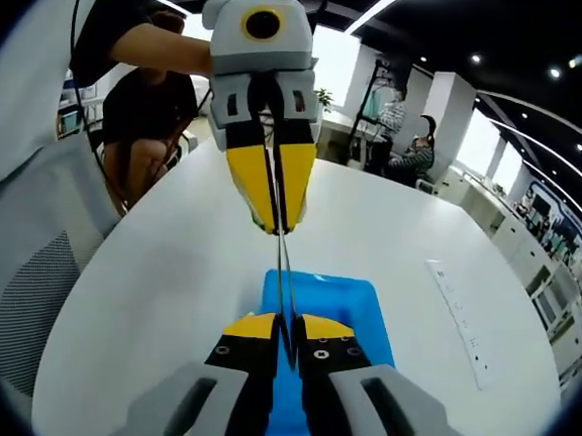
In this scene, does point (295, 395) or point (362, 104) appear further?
point (362, 104)

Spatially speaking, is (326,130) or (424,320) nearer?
(424,320)

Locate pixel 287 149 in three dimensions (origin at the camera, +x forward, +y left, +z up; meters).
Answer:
(0.113, 0.002, 0.038)

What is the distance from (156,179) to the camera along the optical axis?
0.739m

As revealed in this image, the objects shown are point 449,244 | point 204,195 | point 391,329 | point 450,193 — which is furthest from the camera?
point 450,193

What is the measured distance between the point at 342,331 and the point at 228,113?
14.0 cm

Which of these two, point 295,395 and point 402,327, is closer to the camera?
point 295,395

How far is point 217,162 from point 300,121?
0.436 meters

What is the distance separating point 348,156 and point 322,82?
7.624 feet

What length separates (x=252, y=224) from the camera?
1.125 feet

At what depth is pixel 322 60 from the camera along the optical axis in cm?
323.2

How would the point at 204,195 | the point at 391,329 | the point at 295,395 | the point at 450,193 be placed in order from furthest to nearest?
1. the point at 450,193
2. the point at 204,195
3. the point at 391,329
4. the point at 295,395

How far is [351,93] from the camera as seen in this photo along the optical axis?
358.2 cm

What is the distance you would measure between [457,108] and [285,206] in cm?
449.0

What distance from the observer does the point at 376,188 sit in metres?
0.639

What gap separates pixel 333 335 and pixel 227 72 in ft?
0.607

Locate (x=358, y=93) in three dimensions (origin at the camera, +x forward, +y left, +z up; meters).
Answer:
(3.561, -1.330, 2.471)

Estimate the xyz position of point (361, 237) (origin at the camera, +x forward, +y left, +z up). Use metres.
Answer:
(0.388, -0.133, -0.037)

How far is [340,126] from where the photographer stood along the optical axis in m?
1.945

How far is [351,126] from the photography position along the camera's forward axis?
6.506 feet

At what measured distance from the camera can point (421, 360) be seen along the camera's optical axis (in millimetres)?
193

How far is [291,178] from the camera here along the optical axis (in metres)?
0.109

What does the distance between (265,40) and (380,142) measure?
2.364m
